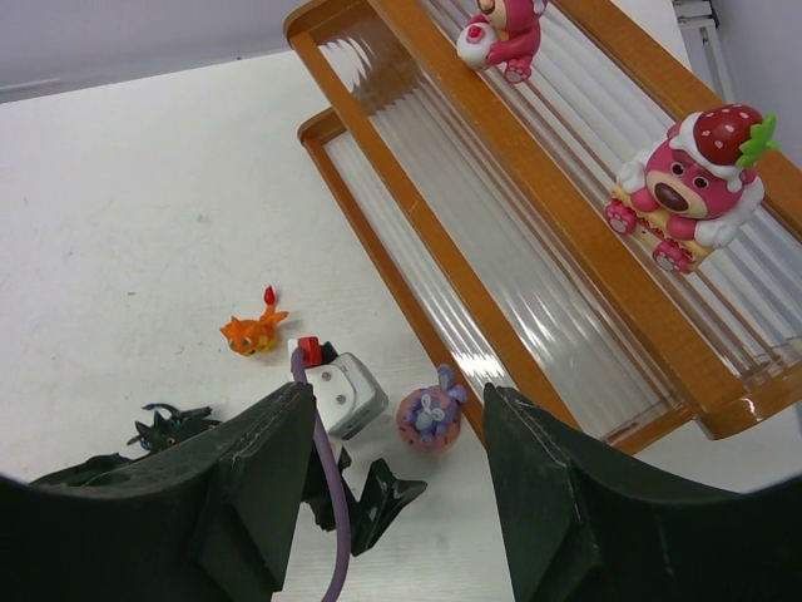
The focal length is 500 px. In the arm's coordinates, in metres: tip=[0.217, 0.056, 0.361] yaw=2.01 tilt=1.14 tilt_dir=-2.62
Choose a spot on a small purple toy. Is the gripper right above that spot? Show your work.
Small purple toy: pixel (427, 419)
Where the gripper would land: (455, 410)
Offset right in the image ≈ -0.026 m
Offset up in the image ≈ -0.009 m
Image right, in the arm's axes = (cos(yaw), sin(yaw)) = (cos(2.01), sin(2.01)) = (-0.425, 0.905)
Image up, in the arm's axes = (-sin(yaw), cos(yaw)) = (-0.905, -0.425)
Move = offset right × image right + offset up × image up = -0.026 × (-0.425, 0.905) + (-0.009) × (-0.905, -0.425) = (0.019, -0.020) m
Target = tip + move = (0.217, 0.056) + (0.019, -0.020) = (0.236, 0.036) m
Distance to move = √(0.019² + (-0.020)²) = 0.028 m
Lined up (within 0.02 m)? 0.028 ≥ 0.02, so no
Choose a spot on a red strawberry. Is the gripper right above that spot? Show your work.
Red strawberry: pixel (722, 128)
Where the gripper would land: (455, 410)
Offset right in the image ≈ 0.110 m
Offset up in the image ≈ 0.077 m
Image right, in the arm's axes = (cos(yaw), sin(yaw)) = (cos(2.01), sin(2.01)) = (-0.425, 0.905)
Image up, in the arm's axes = (-sin(yaw), cos(yaw)) = (-0.905, -0.425)
Move = offset right × image right + offset up × image up = 0.110 × (-0.425, 0.905) + 0.077 × (-0.905, -0.425) = (-0.116, 0.067) m
Target = tip + move = (0.217, 0.056) + (-0.116, 0.067) = (0.101, 0.123) m
Distance to move = √((-0.116)² + 0.067²) = 0.134 m
Lined up (within 0.02 m)? 0.134 ≥ 0.02, so no
